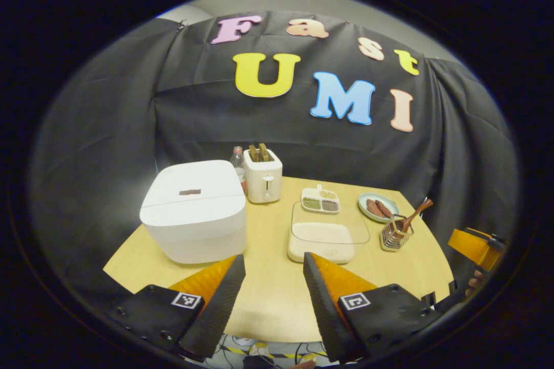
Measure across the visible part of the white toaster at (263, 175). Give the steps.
True size ~ 13.4 cm
Edge pixels: (246, 177), (281, 175)
Size in the image = sqrt((281 - 246)**2 + (177 - 175)**2) = 35 px
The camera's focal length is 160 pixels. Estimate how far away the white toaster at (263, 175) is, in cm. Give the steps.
Depth = focal length * true size / size in the image = 160 * 13.4 / 35 = 61.3 cm
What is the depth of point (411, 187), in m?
0.86
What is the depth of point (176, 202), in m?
0.32
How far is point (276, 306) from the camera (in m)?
0.29
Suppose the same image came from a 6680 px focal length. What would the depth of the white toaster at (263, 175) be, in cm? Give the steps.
Depth = focal length * true size / size in the image = 6680 * 13.4 / 35 = 2557.5 cm
